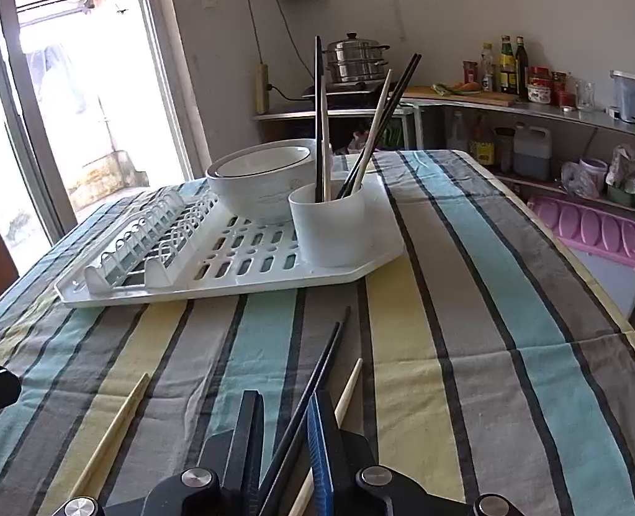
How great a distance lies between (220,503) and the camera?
67mm

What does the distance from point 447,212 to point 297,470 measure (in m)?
0.349

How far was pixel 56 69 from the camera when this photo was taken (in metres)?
2.246

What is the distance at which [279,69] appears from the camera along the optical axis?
1.676m

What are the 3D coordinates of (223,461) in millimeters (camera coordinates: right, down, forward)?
(-22, 49, 81)

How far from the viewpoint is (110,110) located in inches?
110.25

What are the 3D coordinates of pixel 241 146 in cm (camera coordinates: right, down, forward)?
(-32.6, -50.1, 163.5)

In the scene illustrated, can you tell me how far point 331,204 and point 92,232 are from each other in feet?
1.610

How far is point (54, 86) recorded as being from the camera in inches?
89.35

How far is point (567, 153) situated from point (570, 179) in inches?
5.91

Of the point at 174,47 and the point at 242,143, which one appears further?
the point at 242,143

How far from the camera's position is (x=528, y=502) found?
14.2 cm

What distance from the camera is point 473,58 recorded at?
1410 mm

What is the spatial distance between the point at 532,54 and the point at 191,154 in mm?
1517

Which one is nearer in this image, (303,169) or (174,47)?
(303,169)

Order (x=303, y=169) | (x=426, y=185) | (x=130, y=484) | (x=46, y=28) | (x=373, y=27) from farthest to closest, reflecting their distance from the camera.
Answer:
(x=46, y=28)
(x=373, y=27)
(x=426, y=185)
(x=303, y=169)
(x=130, y=484)

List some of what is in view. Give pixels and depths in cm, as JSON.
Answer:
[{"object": "cup", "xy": [335, 222], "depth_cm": 32.0}]

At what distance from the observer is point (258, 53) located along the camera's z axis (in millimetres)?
1561
